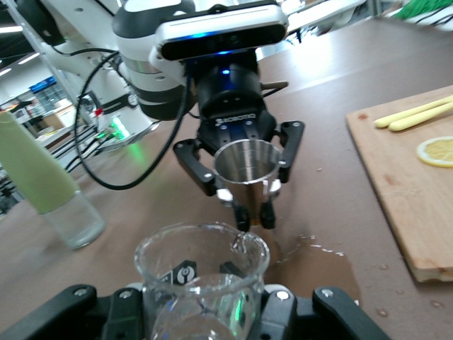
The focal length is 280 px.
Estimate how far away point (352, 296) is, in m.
0.226
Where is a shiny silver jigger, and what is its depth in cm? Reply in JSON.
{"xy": [245, 163], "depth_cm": 24.1}
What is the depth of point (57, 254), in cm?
47.7
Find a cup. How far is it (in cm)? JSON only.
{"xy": [202, 270], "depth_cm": 14.6}
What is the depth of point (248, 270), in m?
0.137
